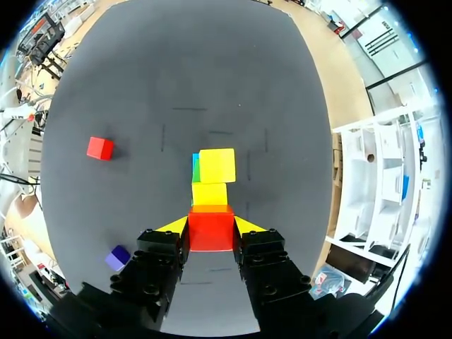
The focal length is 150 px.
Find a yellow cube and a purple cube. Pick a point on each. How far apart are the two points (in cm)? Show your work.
Yellow cube: at (217, 162), depth ~ 12.9 cm
Purple cube: at (118, 257), depth ~ 16.0 cm
Gap in the image plane ~ 21.1 cm
Depth gap = 16.0 - 12.9 = 3.1 cm
Distance = sqrt(gap in the image plane**2 + depth gap**2) = sqrt(21.1**2 + 3.1**2) = 21.3 cm
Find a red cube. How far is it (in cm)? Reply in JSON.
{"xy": [99, 147], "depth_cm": 16.3}
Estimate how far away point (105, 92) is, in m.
0.193
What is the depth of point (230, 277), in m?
0.210
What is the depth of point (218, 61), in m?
0.225
